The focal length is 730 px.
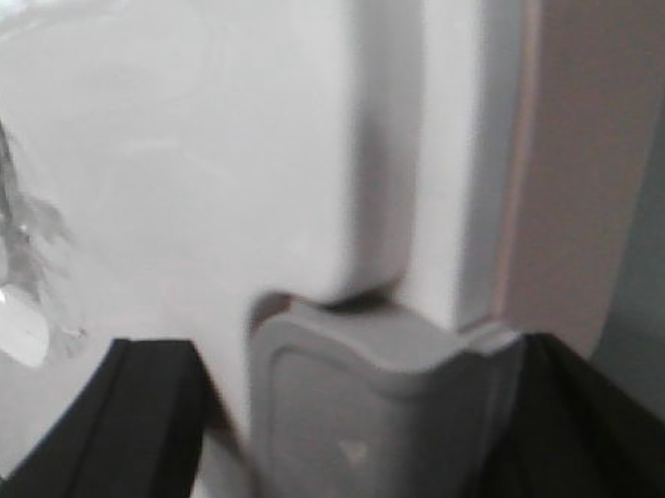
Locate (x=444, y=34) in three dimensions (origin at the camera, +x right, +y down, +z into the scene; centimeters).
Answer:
(1.2, -2.2, 7.4)

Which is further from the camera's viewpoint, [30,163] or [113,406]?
[30,163]

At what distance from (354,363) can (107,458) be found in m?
0.03

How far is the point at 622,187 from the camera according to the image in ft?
0.33

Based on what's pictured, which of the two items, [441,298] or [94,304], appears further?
[94,304]

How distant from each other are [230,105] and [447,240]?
3.1 centimetres

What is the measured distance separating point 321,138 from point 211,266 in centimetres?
3.4

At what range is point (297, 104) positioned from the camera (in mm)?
82

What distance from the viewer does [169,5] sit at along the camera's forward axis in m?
0.09

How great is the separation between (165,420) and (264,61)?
0.146 ft

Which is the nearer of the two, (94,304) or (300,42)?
(300,42)

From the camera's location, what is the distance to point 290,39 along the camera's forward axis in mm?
78

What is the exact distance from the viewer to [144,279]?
0.402 ft

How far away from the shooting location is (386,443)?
0.287 ft

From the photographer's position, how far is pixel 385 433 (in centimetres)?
8.6

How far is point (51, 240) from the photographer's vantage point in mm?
150

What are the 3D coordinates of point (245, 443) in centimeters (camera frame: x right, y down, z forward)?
(-1.3, 2.9, 11.4)

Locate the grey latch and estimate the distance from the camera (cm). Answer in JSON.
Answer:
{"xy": [370, 435], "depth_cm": 8.8}
